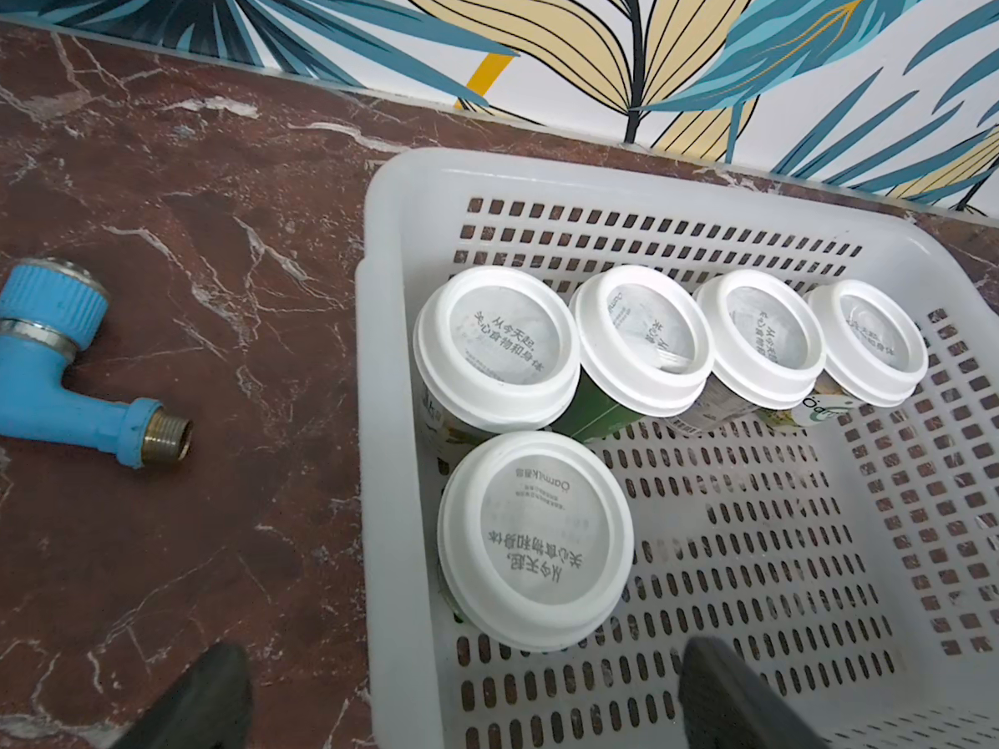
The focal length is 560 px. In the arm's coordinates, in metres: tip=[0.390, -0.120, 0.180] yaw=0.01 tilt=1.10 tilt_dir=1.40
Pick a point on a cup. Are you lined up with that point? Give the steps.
Cup: pixel (534, 518)
Where the gripper would land if lowered vertically: (388, 692)
Error right in the image: about 0.057 m
Error up in the image: about 0.054 m
Image right, in the arm's axes = (cos(yaw), sin(yaw)) = (cos(0.01), sin(0.01)) = (1.000, 0.010)
Image up, in the arm's axes = (-sin(yaw), cos(yaw)) = (-0.010, 1.000)
Move = error right * image right + error up * image up = 0.057 * (1.000, 0.010) + 0.054 * (-0.010, 1.000) = (0.056, 0.055) m
New position = tip + move = (0.390, -0.120) + (0.056, 0.055) = (0.446, -0.065) m
Distance to move = sqrt(0.056^2 + 0.055^2) = 0.078 m
Lined up (within 0.02 m)? 0.078 >= 0.02, so no
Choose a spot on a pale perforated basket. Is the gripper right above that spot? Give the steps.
Pale perforated basket: pixel (913, 557)
Where the gripper would land if lowered vertically: (388, 692)
Error right in the image: about 0.318 m
Error up in the image: about 0.073 m
Image right, in the arm's axes = (cos(yaw), sin(yaw)) = (cos(0.01), sin(0.01)) = (1.000, 0.010)
Image up, in the arm's axes = (-sin(yaw), cos(yaw)) = (-0.010, 1.000)
Move = error right * image right + error up * image up = 0.318 * (1.000, 0.010) + 0.073 * (-0.010, 1.000) = (0.317, 0.076) m
New position = tip + move = (0.390, -0.120) + (0.317, 0.076) = (0.707, -0.044) m
Distance to move = sqrt(0.317^2 + 0.076^2) = 0.326 m
Lined up (within 0.02 m)? 0.326 >= 0.02, so no
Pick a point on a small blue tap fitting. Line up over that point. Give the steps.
Small blue tap fitting: pixel (6, 393)
Where the gripper would land if lowered vertically: (388, 692)
Error right in the image: about -0.145 m
Error up in the image: about 0.100 m
Image right, in the arm's axes = (cos(yaw), sin(yaw)) = (cos(0.01), sin(0.01)) = (1.000, 0.010)
Image up, in the arm's axes = (-sin(yaw), cos(yaw)) = (-0.010, 1.000)
Move = error right * image right + error up * image up = -0.145 * (1.000, 0.010) + 0.100 * (-0.010, 1.000) = (-0.146, 0.099) m
New position = tip + move = (0.390, -0.120) + (-0.146, 0.099) = (0.244, -0.021) m
Distance to move = sqrt((-0.146)^2 + 0.099^2) = 0.176 m
Already lined up (within 0.02 m)? 0.176 >= 0.02, so no
